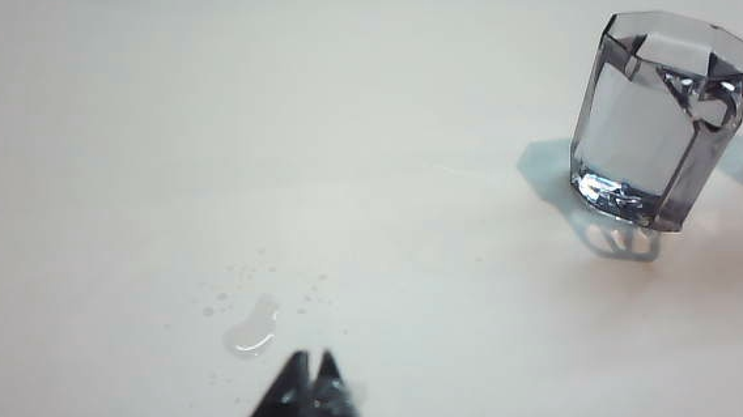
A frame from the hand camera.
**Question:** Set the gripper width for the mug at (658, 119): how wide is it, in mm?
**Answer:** 76 mm

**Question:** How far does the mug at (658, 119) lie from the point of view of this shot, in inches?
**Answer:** 11.7 in

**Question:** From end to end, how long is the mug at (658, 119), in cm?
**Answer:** 12.1 cm

